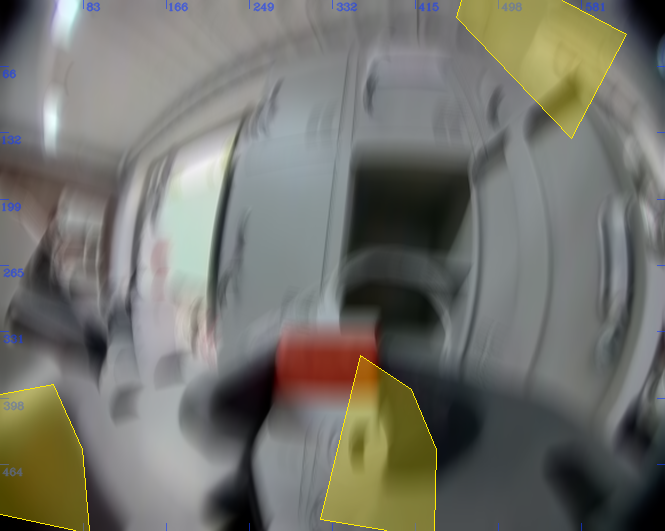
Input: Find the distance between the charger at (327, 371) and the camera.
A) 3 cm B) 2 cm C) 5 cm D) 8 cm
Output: D
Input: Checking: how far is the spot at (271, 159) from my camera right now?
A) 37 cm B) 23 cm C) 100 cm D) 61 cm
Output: A
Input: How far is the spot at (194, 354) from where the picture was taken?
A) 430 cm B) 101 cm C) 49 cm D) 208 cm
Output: B
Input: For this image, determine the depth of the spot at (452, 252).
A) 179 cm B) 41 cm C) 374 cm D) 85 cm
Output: B
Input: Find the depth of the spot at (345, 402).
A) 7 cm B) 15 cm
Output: A
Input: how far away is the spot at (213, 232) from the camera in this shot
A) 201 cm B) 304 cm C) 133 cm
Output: C
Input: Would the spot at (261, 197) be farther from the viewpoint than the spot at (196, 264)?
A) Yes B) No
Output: B
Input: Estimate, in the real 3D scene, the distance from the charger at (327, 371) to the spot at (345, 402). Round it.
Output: 2 cm
